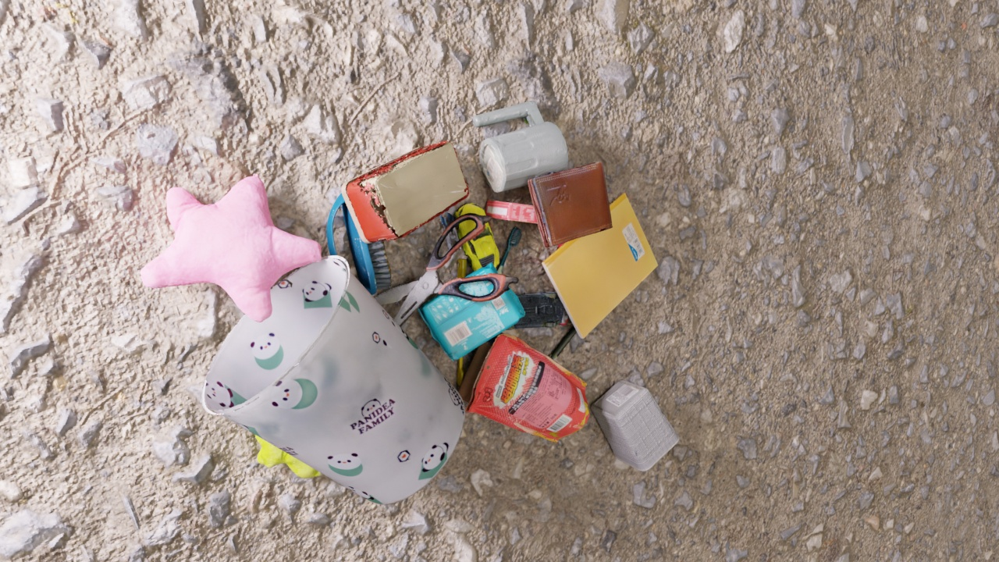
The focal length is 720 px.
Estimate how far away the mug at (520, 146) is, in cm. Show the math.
Edge pixels: (478, 160), (564, 137)
Physical size across the view ≈ 12.8 cm
Size in the image = √((564 − 478)² + (160 − 137)²) = 89 px
Depth = focal length × physical size ÷ size in the image = 720 × 12.8 ÷ 89 = 103.6 cm
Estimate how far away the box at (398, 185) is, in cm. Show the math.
Edge pixels: (352, 220), (461, 168)
Physical size across the view ≈ 15.6 cm
Size in the image = √((461 − 352)² + (220 − 168)²) = 121 px
Depth = focal length × physical size ÷ size in the image = 720 × 15.6 ÷ 121 = 92.8 cm
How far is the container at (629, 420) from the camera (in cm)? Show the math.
Edge pixels: (609, 388), (656, 463)
Physical size across the view ≈ 14.7 cm
Size in the image = √((656 − 609)² + (463 − 388)²) = 89 px
Depth = focal length × physical size ÷ size in the image = 720 × 14.7 ÷ 89 = 118.9 cm
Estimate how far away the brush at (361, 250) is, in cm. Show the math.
Edge pixels: (328, 214), (390, 287)
Physical size across the view ≈ 12.5 cm
Size in the image = √((390 − 328)² + (287 − 214)²) = 96 px
Depth = focal length × physical size ÷ size in the image = 720 × 12.5 ÷ 96 = 93.8 cm
